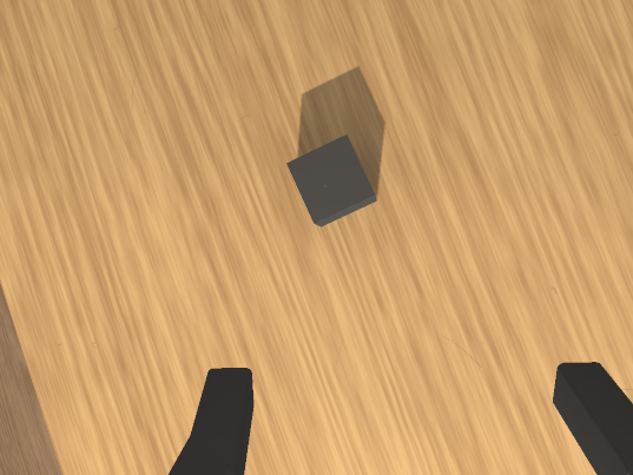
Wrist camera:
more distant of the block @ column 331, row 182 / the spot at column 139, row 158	The spot at column 139, row 158.
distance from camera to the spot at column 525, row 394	30.1 cm.
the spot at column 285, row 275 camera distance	31.7 cm.
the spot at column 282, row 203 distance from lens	31.9 cm.
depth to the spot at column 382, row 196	31.3 cm.
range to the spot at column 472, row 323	30.5 cm.
